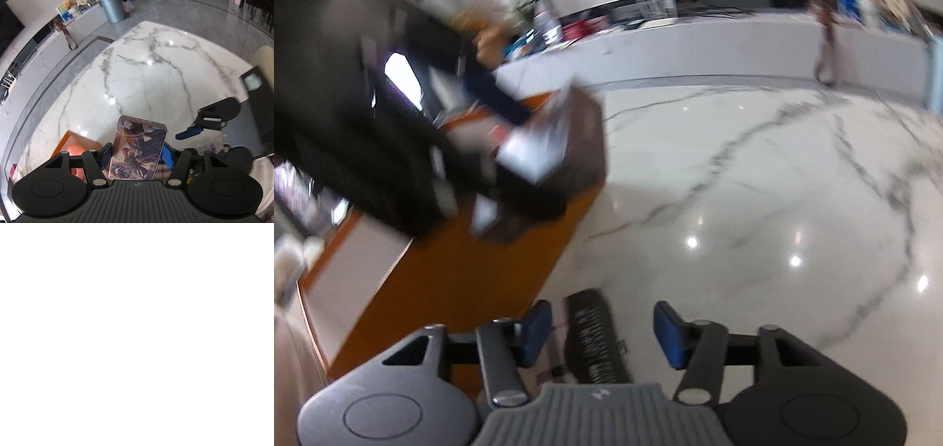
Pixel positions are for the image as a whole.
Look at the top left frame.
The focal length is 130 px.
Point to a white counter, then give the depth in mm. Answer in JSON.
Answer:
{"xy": [51, 56], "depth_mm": 1137}

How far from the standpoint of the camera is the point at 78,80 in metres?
0.433

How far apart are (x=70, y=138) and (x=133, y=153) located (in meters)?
0.158

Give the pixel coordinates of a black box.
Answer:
[256, 96]

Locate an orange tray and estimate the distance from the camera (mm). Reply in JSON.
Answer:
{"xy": [63, 140], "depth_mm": 218}

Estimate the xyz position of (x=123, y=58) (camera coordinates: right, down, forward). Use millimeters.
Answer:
(-47, -196, 418)

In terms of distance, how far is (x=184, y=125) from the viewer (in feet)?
0.941

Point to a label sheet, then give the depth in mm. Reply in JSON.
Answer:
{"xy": [207, 145], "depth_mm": 255}

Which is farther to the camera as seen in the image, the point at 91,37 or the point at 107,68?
the point at 91,37

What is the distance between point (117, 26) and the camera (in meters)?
1.270

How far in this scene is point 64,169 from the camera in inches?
2.56

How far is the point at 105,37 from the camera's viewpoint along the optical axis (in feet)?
3.968

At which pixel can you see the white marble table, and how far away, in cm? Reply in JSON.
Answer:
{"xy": [145, 77], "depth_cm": 36.4}

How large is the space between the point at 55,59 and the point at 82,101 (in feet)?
4.246

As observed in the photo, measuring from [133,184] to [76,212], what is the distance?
0.108ft

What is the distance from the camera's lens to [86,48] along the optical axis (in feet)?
3.976

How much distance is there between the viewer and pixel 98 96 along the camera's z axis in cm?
37.8

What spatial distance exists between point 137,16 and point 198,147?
1.652m

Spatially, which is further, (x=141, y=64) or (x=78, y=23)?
(x=78, y=23)

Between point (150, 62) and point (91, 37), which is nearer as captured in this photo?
point (150, 62)

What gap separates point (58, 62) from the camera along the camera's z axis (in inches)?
49.49

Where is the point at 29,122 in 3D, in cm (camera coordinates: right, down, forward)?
(-118.0, 8.5, 103.3)

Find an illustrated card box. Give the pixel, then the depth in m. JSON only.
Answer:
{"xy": [137, 149], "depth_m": 0.129}
